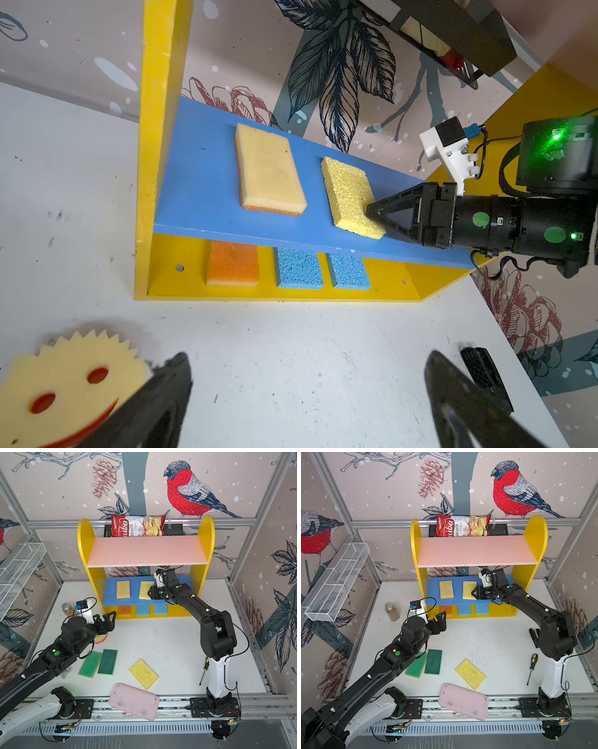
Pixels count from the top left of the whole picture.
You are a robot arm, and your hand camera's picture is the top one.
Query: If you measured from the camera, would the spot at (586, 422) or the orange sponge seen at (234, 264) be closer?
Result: The orange sponge seen at (234, 264) is closest.
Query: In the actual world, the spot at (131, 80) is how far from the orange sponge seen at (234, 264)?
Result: I get 0.378 m.
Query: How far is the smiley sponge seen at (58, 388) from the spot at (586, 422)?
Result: Roughly 0.893 m in a straight line.
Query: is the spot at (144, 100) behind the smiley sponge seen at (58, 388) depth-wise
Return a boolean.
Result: false
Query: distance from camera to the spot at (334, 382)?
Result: Roughly 0.355 m from the viewpoint.
